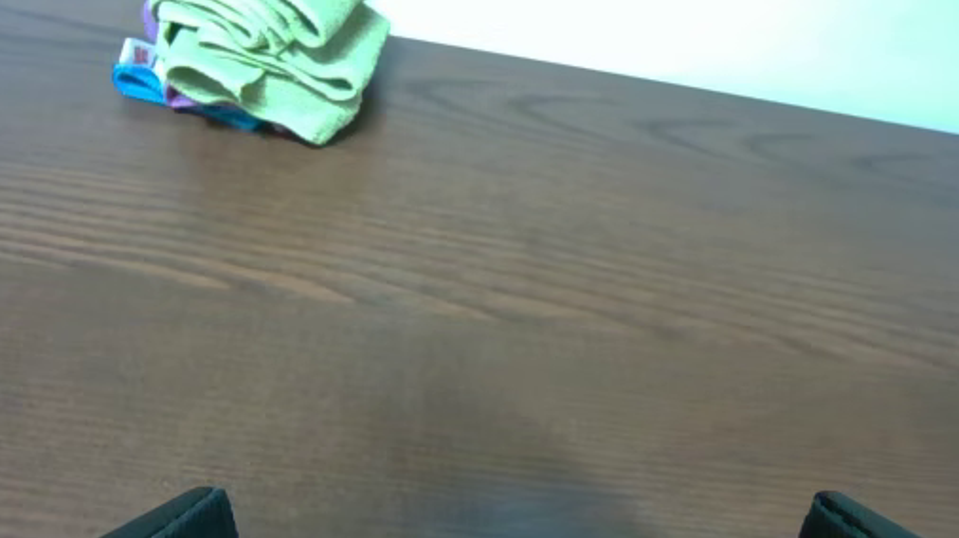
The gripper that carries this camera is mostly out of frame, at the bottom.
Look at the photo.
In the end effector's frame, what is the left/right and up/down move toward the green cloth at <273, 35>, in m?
left: 0.142 m, then up: 0.056 m
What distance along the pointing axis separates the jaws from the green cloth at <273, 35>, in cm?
about 32.4 cm
